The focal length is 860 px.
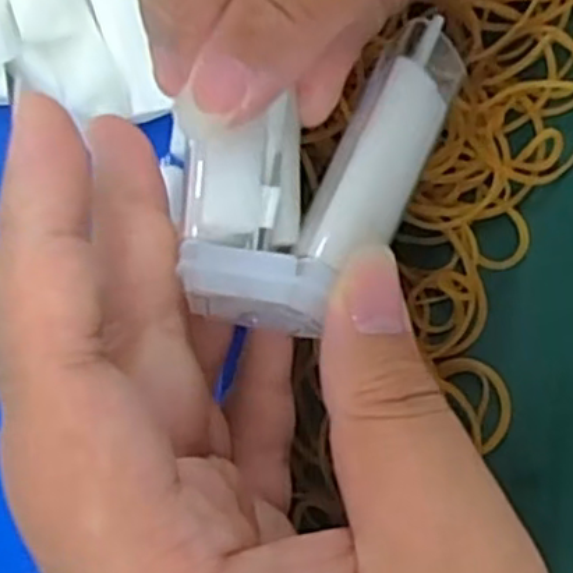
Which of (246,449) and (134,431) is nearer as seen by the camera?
(134,431)

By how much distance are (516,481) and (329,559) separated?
0.113m

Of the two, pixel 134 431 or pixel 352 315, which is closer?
pixel 134 431

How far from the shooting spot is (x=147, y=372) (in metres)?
0.158

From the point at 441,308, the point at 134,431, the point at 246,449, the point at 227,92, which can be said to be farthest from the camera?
the point at 441,308

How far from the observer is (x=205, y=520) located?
0.132 meters

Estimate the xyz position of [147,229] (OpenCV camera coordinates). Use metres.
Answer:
(-0.027, -0.011, 0.170)

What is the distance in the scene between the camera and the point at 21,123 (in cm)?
14.0

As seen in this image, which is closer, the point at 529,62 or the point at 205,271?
the point at 205,271

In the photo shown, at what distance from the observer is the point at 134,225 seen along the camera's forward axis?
0.554ft

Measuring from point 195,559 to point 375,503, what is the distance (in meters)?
0.033

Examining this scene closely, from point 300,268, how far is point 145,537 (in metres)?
0.059

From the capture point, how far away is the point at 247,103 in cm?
15.2

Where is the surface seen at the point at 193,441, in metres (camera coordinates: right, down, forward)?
(-0.017, 0.029, 0.158)

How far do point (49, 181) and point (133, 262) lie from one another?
3.1cm

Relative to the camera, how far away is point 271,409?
0.640 ft

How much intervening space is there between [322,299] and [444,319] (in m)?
0.099

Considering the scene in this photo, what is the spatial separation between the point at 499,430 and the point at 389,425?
102 mm

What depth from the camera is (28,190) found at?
136 millimetres

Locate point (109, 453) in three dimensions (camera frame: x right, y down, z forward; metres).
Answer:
(-0.026, 0.025, 0.126)

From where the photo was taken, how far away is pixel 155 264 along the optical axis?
16.7 cm

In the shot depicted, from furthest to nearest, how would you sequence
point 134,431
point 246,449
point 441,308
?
point 441,308 > point 246,449 > point 134,431

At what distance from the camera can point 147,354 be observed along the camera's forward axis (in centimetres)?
16.0
